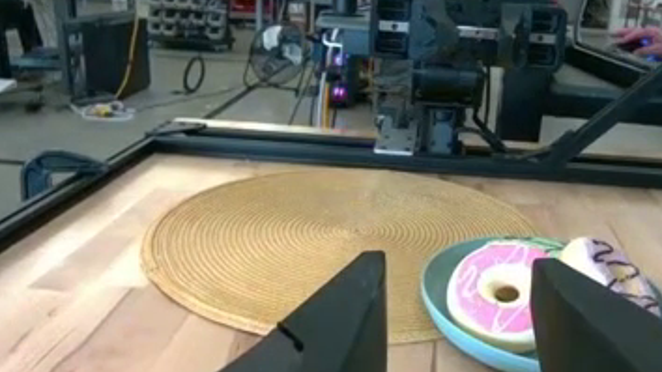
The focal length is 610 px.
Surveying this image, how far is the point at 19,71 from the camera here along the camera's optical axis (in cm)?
376.7

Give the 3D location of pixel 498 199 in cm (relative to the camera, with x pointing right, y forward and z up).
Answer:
(18.4, 64.6, -1.4)

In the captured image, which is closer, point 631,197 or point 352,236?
point 352,236

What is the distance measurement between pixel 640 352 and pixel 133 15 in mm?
3939

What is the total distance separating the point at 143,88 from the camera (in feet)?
12.91

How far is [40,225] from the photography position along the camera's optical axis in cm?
57.7

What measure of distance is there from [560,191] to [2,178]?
250.2 cm

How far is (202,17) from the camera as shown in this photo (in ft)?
14.99

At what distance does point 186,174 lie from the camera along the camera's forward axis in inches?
27.62

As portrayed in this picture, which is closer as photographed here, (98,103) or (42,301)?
(42,301)

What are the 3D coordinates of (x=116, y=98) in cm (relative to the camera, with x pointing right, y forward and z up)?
(-123.9, 374.6, 51.9)

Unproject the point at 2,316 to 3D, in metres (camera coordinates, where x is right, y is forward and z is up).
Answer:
(-0.219, 0.441, -0.088)

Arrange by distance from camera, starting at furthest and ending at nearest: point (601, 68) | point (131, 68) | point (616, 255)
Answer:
point (131, 68)
point (601, 68)
point (616, 255)

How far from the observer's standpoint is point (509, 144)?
0.79 m

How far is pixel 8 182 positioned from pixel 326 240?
7.846 feet

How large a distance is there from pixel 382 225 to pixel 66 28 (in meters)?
3.46

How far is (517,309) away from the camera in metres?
0.38

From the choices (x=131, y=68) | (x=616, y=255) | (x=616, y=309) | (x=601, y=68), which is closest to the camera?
(x=616, y=309)

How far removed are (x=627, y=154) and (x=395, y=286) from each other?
0.44m

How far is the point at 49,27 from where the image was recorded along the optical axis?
3.94 metres

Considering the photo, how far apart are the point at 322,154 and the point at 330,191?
0.09m

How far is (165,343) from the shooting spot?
41.5cm

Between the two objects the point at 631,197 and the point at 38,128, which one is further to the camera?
the point at 38,128
